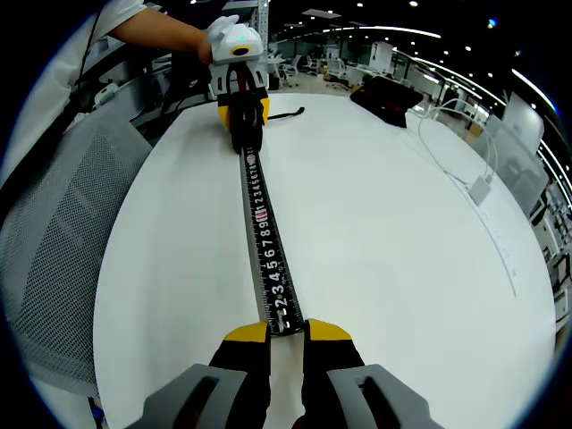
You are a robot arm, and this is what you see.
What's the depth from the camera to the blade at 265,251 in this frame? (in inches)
6.0 in

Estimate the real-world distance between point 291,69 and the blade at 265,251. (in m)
5.408 m

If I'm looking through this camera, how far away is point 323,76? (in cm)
334.4 cm

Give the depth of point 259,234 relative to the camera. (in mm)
162 mm

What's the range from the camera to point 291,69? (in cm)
364.4 cm

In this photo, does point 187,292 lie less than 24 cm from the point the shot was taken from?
yes

